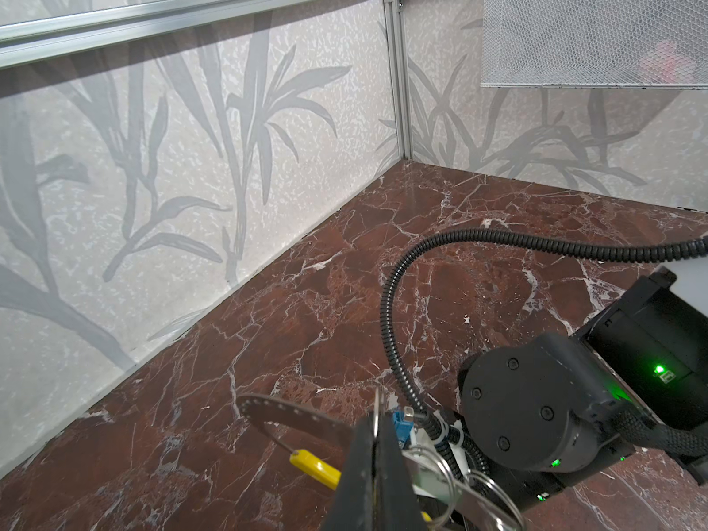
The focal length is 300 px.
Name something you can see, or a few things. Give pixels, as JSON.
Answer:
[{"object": "yellow sleeve", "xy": [317, 466]}, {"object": "keyring", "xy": [283, 414]}]

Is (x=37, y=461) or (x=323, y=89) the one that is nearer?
(x=37, y=461)

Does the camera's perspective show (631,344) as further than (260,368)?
No

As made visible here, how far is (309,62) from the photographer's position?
2.004 feet

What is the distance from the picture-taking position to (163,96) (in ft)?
1.511

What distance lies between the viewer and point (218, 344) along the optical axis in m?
0.504

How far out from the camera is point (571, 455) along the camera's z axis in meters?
0.135

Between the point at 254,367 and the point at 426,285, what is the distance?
29.5 centimetres

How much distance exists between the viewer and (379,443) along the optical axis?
79 mm

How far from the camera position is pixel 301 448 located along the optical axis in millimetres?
359

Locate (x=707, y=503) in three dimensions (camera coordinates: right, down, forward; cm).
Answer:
(31.6, 19.8, 24.1)

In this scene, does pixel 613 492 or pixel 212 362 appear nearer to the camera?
pixel 613 492

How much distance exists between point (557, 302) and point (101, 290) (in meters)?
0.678

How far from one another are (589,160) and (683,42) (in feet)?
0.761

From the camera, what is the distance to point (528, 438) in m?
0.142

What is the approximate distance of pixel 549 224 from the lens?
537 mm

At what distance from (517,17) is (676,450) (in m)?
0.694

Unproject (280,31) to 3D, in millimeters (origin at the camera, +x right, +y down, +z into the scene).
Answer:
(-131, -399, 554)
